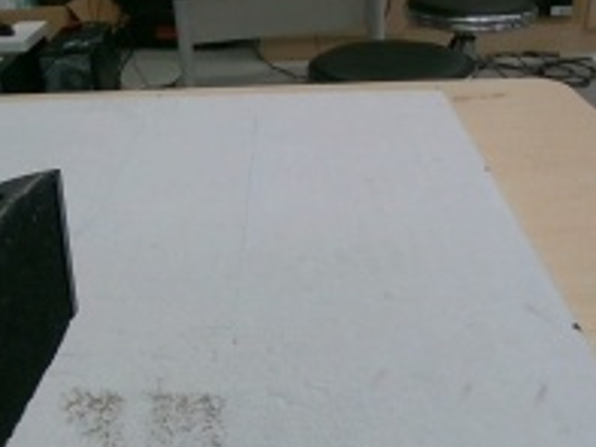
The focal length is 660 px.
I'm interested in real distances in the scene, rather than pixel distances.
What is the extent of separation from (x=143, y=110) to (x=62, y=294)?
1.155ft

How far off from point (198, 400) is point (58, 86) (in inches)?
68.25

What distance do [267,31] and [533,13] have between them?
79.6 centimetres

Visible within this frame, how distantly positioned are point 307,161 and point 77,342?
0.550 feet

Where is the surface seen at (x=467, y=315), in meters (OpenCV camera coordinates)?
(0.061, 0.033, 0.243)

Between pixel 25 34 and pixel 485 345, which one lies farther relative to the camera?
pixel 25 34

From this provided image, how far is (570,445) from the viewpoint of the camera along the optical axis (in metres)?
0.193

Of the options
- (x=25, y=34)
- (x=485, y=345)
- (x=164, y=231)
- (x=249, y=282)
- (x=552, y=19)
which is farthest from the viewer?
(x=552, y=19)

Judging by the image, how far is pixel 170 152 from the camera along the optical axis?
37.4cm

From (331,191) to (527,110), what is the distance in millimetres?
216

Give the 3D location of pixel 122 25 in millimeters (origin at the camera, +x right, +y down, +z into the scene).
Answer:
(-771, -871, 2806)

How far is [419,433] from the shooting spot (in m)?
0.197

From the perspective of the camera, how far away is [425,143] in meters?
0.374

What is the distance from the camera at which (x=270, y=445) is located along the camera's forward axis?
7.65 inches

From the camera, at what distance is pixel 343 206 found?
0.313 meters

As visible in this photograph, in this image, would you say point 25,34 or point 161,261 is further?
point 25,34

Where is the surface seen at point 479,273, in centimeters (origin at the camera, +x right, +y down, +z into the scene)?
(7.1, 1.9, 26.4)

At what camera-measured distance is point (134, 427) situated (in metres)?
0.201

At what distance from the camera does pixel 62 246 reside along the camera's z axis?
0.323 feet

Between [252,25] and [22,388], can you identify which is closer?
[22,388]

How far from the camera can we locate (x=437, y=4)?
1669 mm

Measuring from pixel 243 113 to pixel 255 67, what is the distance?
2.328 meters

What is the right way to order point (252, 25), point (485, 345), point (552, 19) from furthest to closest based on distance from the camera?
point (552, 19) → point (252, 25) → point (485, 345)
